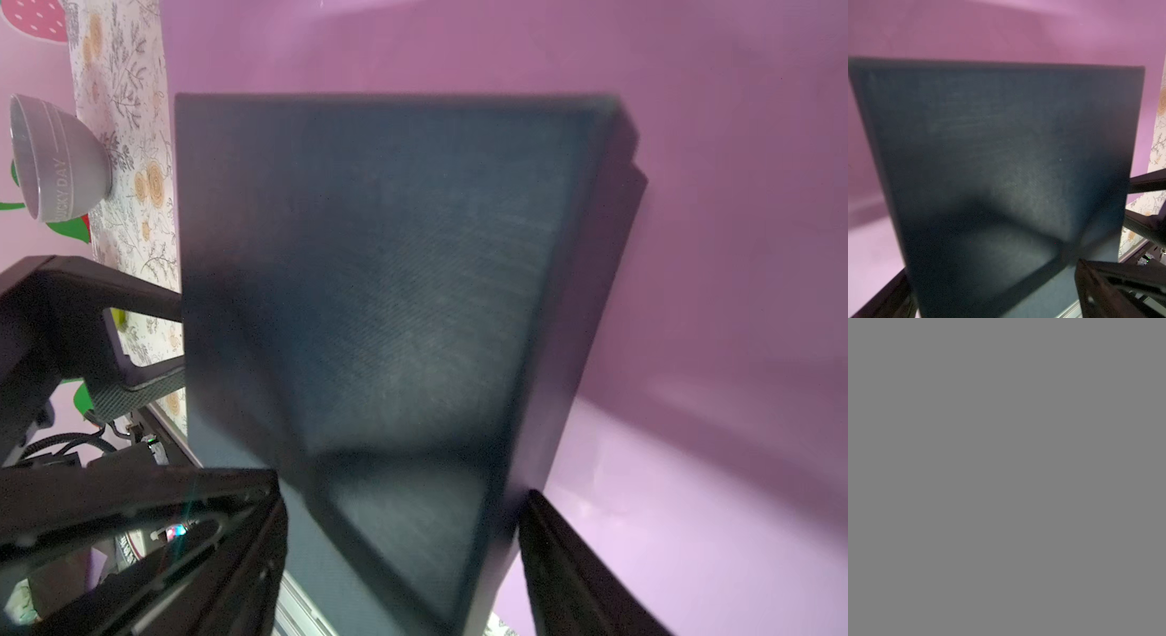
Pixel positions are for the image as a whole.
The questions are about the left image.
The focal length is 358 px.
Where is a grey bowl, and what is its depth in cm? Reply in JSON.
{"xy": [61, 160], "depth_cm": 34.6}
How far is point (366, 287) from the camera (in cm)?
7.3
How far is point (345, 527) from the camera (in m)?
0.086
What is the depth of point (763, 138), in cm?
8.8
